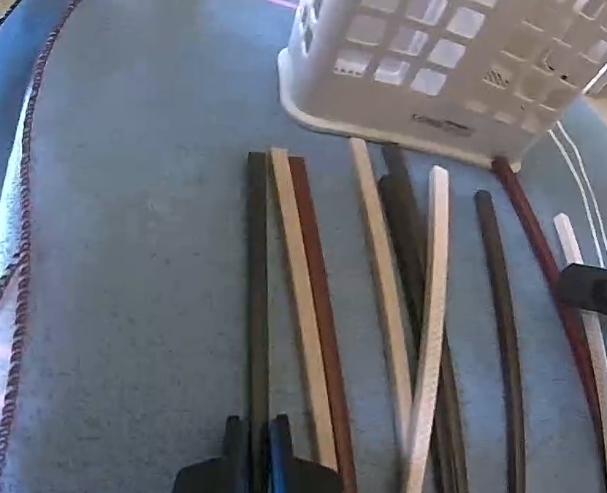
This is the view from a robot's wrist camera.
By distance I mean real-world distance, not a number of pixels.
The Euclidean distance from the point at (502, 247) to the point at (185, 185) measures 13.9 cm.
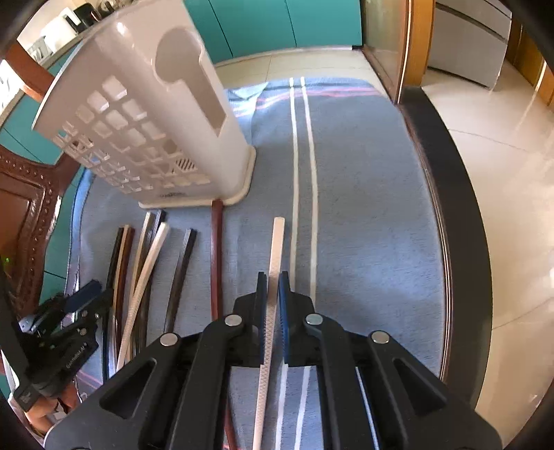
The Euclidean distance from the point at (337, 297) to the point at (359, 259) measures 2.7 cm.
